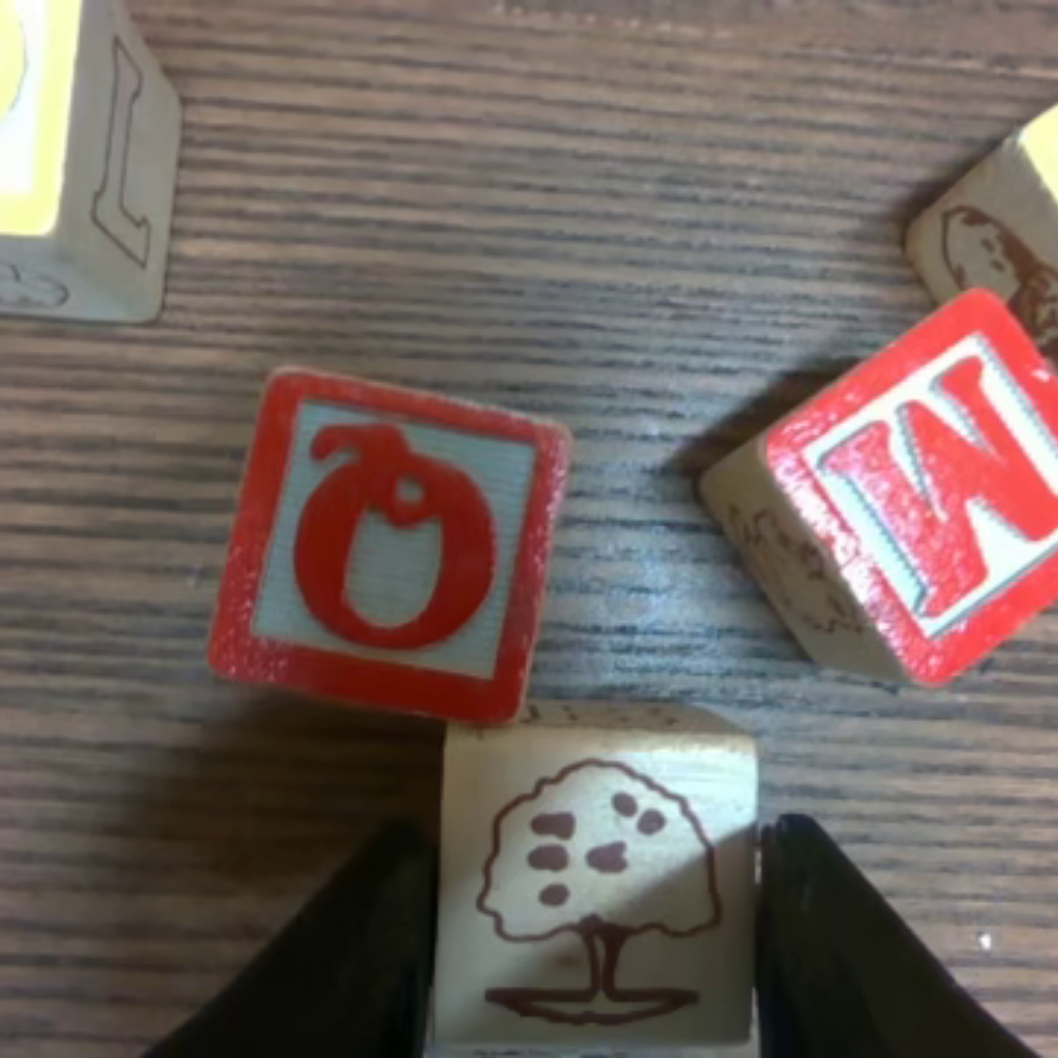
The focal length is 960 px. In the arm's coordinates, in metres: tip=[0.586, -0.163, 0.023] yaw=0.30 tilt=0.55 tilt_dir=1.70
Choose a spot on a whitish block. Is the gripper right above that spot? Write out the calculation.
Whitish block: pixel (595, 924)
Going straight down, the gripper lands at: (572, 869)
Error right in the picture: about 0.001 m
Error up in the picture: about -0.003 m
Picture right, in the arm's axes = (cos(yaw), sin(yaw)) = (cos(0.30), sin(0.30)) = (0.955, 0.296)
Picture up, in the arm's axes = (-sin(yaw), cos(yaw)) = (-0.296, 0.955)
Move = error right * picture right + error up * picture up = 0.001 * (0.955, 0.296) + (-0.003) * (-0.296, 0.955) = (0.002, -0.003) m
Target = tip + move = (0.586, -0.163) + (0.002, -0.003) = (0.588, -0.166) m
Distance to move = sqrt(0.002^2 + (-0.003)^2) = 0.004 m
Lined up (within 0.02 m)? 0.004 < 0.02, so yes
